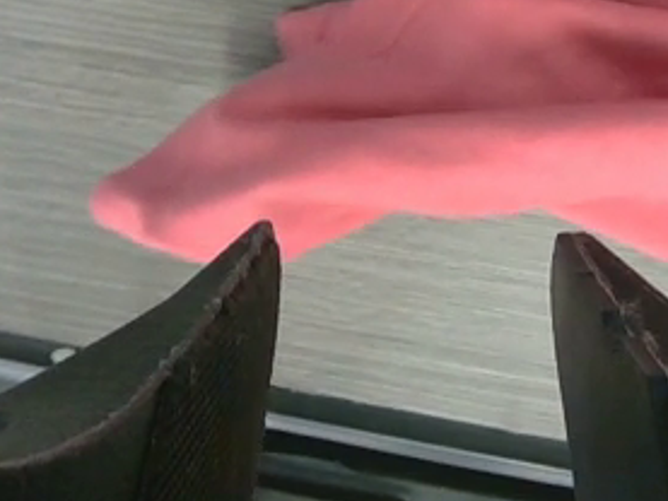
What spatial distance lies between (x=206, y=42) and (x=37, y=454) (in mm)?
237

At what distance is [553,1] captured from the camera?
23.6 centimetres

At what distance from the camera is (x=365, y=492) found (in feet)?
1.347

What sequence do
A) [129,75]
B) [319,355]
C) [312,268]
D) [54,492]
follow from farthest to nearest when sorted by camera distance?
[319,355]
[312,268]
[129,75]
[54,492]

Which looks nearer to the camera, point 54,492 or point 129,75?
point 54,492

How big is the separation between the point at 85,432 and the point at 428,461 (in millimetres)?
340

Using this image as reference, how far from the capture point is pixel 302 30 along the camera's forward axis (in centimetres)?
26.9

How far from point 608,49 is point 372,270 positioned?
0.124 m

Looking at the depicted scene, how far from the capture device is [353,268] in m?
0.334

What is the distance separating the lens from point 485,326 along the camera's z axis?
13.23 inches

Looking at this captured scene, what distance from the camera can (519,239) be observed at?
309 mm

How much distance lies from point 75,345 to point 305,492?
0.366ft

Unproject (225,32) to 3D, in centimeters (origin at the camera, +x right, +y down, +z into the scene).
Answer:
(-3.3, -6.6, 28.7)

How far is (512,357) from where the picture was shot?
1.123ft

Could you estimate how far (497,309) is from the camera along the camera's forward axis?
330mm

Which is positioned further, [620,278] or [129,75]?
[129,75]

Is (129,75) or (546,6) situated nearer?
(546,6)

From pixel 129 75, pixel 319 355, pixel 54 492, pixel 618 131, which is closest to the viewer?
pixel 54 492

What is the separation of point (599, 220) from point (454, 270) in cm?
5.8

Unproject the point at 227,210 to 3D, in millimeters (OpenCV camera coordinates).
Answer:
(-26, -11, 244)

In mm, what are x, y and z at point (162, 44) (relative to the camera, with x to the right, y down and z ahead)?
(-53, -64, 295)

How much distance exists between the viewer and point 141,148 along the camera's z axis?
32.3 cm

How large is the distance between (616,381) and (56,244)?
29.2 cm
